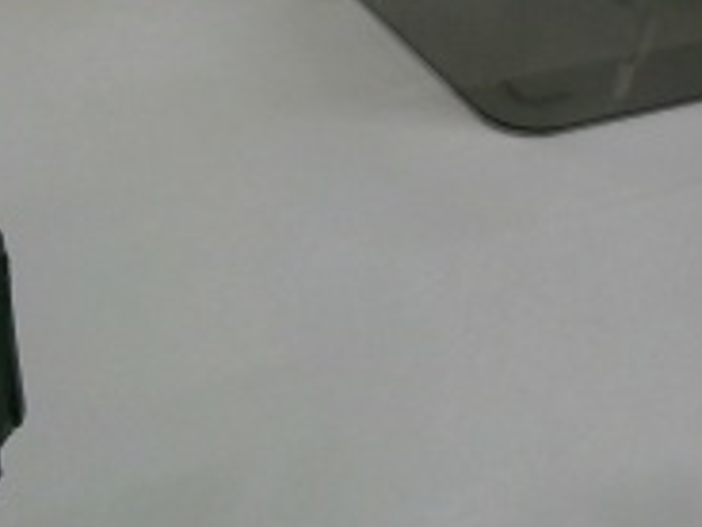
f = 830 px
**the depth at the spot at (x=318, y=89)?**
Approx. 31.3 centimeters

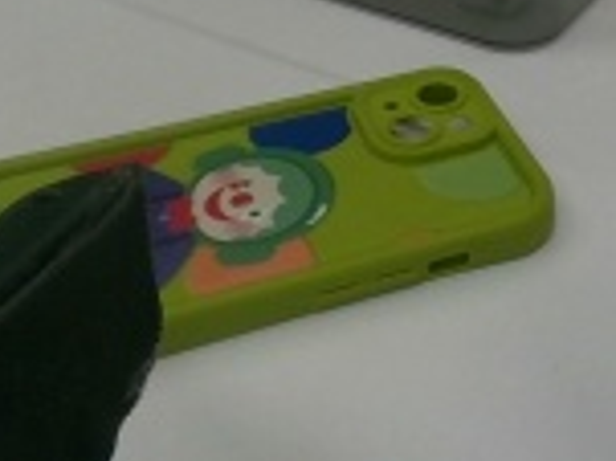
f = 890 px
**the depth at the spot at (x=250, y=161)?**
Approx. 24.9 centimeters

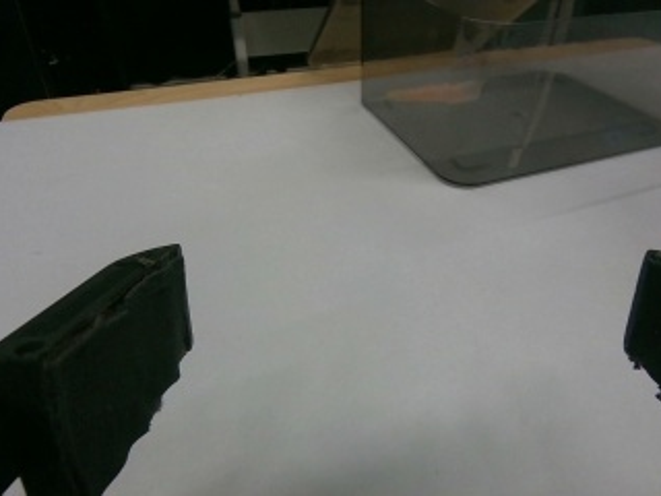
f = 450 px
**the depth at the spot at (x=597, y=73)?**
Approx. 25.5 centimeters

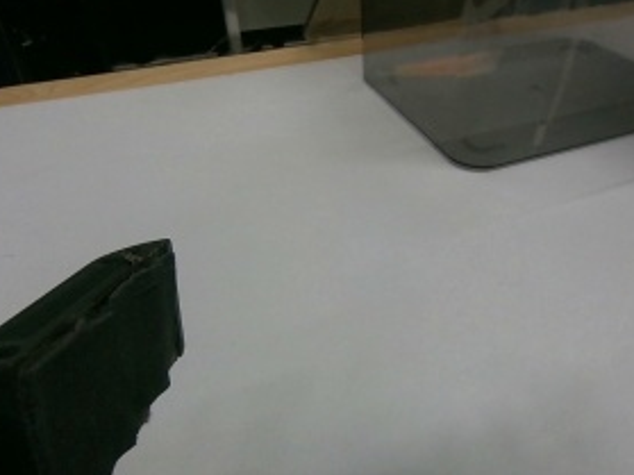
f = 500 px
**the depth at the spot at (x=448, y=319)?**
Approx. 19.8 centimeters

